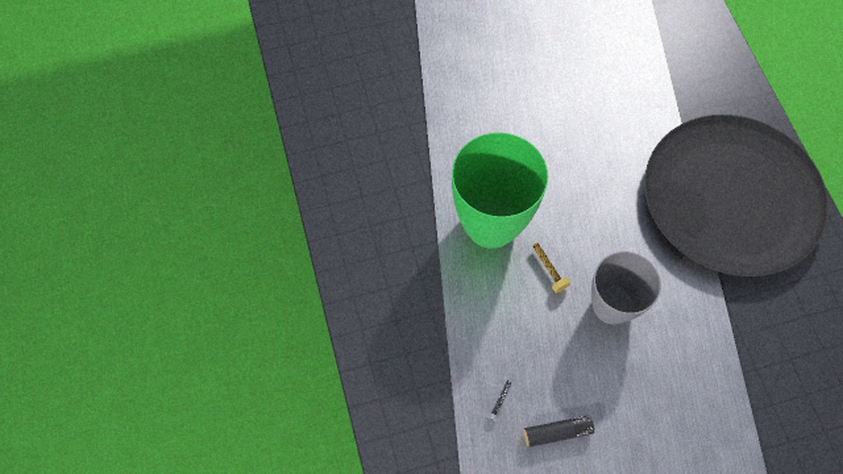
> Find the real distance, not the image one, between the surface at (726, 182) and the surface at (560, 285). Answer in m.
0.232 metres.
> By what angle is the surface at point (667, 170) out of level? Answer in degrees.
14 degrees.
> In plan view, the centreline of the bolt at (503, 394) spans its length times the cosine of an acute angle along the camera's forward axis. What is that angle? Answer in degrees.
28 degrees.
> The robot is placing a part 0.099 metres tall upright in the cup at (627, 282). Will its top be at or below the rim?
Nope.
